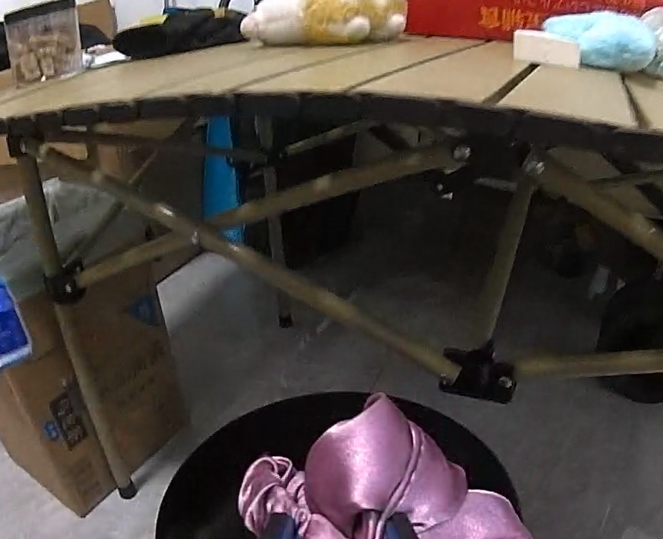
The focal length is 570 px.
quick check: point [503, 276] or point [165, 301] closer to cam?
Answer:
point [503, 276]
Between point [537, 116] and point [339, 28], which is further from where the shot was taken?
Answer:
point [339, 28]
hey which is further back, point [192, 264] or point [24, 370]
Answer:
point [192, 264]
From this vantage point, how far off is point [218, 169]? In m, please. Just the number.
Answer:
1.16
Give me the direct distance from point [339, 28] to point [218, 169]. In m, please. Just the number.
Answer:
0.77
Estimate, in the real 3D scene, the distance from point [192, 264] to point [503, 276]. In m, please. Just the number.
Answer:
0.93
